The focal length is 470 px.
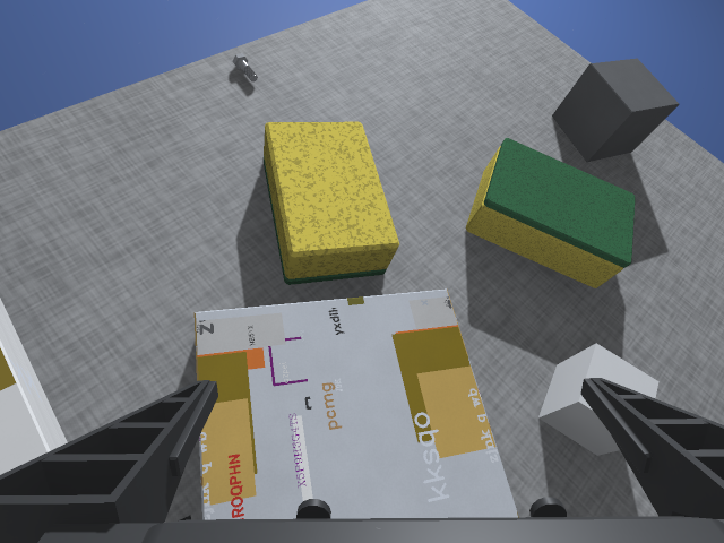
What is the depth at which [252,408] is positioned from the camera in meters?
0.203

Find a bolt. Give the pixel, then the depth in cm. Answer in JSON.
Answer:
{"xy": [244, 67], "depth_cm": 33.1}

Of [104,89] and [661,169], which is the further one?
[104,89]

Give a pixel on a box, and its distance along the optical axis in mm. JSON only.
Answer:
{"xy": [345, 412], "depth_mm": 211}

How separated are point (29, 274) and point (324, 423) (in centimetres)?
16.6

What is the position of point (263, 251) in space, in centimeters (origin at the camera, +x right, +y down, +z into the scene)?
(-5.7, -1.1, 26.9)

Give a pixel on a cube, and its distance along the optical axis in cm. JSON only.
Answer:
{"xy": [613, 109], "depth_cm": 34.0}

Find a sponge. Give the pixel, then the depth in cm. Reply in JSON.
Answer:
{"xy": [327, 201], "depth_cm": 25.5}

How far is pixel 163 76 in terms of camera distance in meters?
0.319

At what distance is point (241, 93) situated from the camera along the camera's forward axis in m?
0.327

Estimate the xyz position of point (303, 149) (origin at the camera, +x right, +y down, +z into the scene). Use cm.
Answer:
(-3.4, -7.0, 26.9)

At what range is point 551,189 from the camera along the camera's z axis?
0.973ft

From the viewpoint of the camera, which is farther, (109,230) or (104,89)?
(104,89)

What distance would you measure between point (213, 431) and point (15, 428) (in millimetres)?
70

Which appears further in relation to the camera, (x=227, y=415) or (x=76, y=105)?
(x=76, y=105)

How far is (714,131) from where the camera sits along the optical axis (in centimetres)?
162.4

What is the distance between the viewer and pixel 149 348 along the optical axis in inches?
9.03

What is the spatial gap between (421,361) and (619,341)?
146mm

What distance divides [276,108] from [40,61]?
1.150m

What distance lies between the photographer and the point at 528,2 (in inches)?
70.27

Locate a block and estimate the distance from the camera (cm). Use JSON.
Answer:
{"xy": [572, 407], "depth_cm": 23.1}

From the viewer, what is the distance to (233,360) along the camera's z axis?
21.1cm
